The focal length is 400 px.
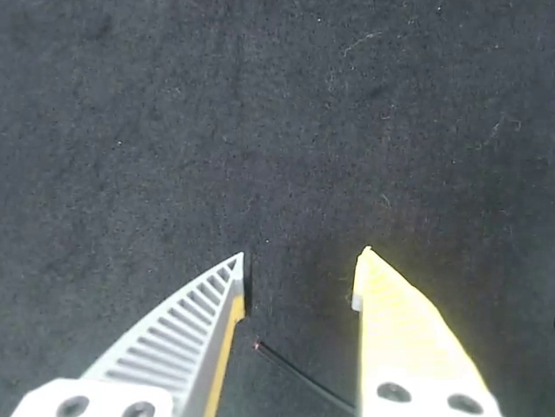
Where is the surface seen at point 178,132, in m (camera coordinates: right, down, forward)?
(-0.043, -0.033, 0.172)

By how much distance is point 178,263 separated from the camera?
16.6cm

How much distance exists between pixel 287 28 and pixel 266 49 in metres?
0.013

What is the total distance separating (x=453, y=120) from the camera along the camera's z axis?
0.178 m

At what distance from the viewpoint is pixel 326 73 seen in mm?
178

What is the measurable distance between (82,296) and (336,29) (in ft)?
0.518

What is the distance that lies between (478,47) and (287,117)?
0.304 ft

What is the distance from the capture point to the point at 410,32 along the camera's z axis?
0.597 ft

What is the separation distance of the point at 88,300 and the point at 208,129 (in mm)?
86

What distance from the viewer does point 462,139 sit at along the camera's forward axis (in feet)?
0.581

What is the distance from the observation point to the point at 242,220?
0.169 metres

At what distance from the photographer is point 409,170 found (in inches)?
6.86

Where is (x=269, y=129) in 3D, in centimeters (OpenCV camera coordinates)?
(-0.3, -3.4, 17.4)

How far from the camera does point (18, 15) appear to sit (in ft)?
0.577

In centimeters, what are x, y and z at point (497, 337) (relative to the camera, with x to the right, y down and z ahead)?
(9.0, 5.3, 16.7)

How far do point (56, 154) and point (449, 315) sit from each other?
178mm

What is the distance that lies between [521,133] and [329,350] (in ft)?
0.410

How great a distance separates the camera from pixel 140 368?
0.082m
